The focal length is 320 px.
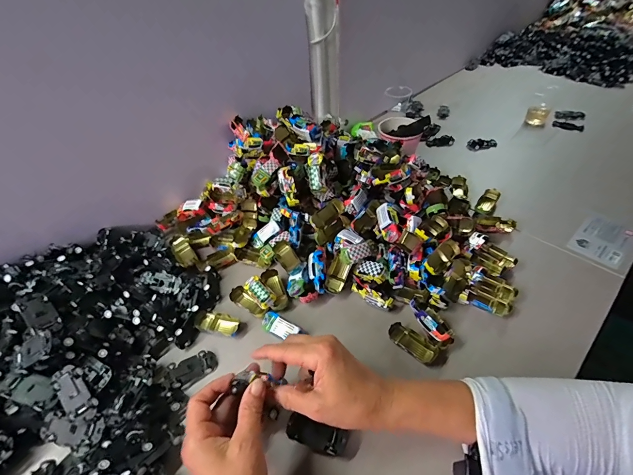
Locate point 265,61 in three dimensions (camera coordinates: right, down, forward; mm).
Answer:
(-98, -337, 611)

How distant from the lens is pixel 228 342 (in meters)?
0.43

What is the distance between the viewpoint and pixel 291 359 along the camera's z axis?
0.32 metres

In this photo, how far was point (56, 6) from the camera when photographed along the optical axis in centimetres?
52.1

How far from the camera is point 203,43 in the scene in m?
0.58

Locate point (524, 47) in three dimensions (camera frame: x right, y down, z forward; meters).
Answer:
(0.566, -0.517, 0.866)

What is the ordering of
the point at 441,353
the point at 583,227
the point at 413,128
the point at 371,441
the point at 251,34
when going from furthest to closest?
the point at 413,128
the point at 251,34
the point at 583,227
the point at 441,353
the point at 371,441

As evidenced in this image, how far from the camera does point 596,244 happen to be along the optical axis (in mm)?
493

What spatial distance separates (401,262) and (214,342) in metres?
0.28

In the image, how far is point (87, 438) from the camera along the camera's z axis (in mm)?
342

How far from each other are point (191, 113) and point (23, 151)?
0.30m

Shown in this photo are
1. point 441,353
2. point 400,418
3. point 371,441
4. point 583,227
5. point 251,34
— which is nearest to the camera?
point 400,418

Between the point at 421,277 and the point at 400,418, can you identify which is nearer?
the point at 400,418

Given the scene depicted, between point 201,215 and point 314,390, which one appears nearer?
point 314,390

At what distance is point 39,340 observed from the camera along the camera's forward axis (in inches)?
13.69

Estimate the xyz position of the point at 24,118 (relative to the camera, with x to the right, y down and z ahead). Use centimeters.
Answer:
(-51.5, -21.1, 56.1)

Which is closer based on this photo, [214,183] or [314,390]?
[314,390]

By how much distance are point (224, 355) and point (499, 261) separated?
427 mm

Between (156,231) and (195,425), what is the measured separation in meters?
0.40

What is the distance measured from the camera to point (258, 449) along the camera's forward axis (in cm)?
26.8

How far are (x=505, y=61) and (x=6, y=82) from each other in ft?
3.74

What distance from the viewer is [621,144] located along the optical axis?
692 millimetres
